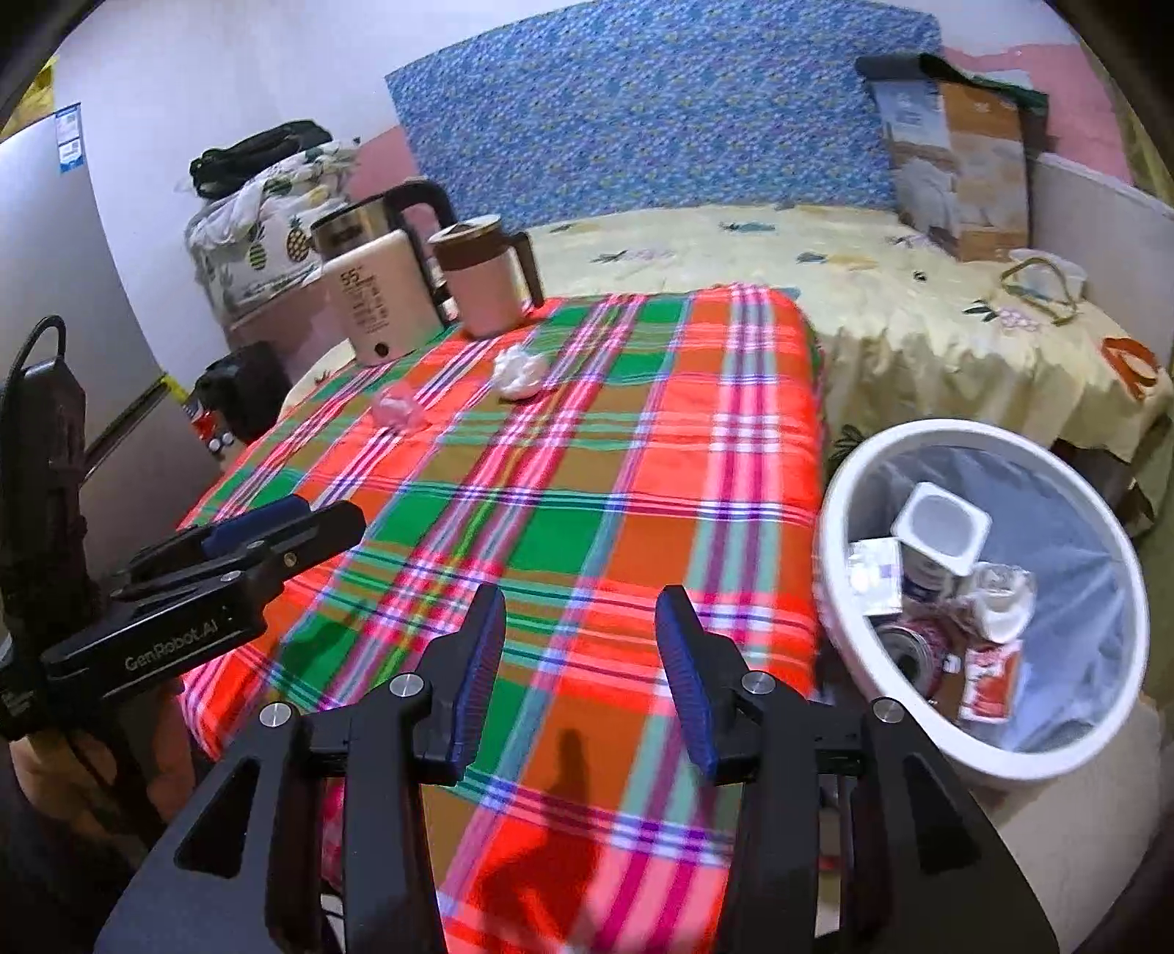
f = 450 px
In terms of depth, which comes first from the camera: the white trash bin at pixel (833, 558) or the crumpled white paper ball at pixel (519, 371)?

The white trash bin.

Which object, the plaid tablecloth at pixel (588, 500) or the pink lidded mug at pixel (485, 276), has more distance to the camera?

The pink lidded mug.

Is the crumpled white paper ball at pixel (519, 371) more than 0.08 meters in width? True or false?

False.

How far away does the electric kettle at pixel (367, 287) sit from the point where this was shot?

~0.479 meters.

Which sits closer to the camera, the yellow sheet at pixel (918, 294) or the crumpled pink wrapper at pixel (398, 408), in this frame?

The crumpled pink wrapper.

